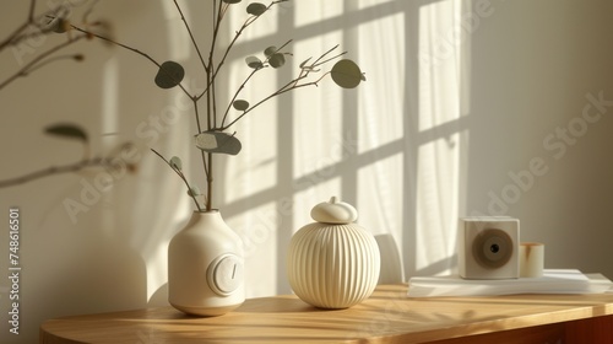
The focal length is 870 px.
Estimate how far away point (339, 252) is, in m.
2.285
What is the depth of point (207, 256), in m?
2.146
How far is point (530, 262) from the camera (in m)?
2.619
